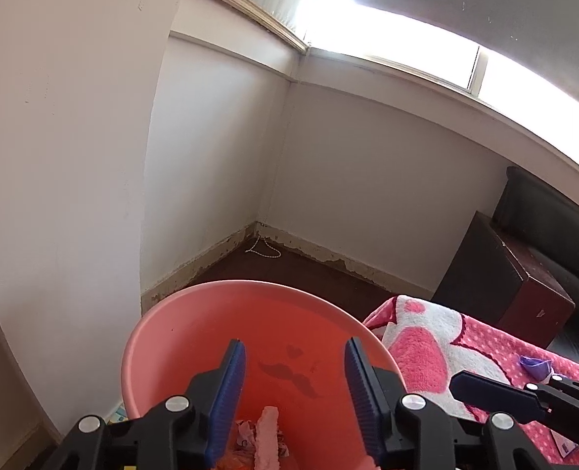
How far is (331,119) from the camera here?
4.212 feet

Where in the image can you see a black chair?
[561,231]

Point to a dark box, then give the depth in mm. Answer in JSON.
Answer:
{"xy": [512, 291], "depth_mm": 586}

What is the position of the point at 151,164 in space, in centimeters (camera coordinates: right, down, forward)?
(-36.0, -19.2, 73.2)

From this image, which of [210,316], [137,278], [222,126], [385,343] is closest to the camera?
[210,316]

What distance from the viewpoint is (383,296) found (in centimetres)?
138.0

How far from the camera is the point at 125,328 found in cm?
48.3

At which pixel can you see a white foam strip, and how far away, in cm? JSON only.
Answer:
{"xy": [266, 444], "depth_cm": 30.0}

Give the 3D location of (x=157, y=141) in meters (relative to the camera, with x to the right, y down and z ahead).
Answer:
(-0.341, -0.252, 0.721)

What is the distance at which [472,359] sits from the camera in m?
0.317

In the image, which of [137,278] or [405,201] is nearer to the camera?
[137,278]

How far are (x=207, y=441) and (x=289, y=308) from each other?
0.252 meters

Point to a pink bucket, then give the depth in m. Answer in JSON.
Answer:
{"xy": [141, 345], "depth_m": 0.204}

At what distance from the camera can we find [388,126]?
3.945 ft

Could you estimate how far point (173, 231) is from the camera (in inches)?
37.26

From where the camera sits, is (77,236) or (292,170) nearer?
(77,236)

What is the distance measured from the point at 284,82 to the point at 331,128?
295 mm

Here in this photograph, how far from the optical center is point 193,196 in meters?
0.982

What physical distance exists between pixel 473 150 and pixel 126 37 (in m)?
1.277

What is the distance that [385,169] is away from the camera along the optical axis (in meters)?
1.274

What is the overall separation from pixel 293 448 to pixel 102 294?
36.2 cm
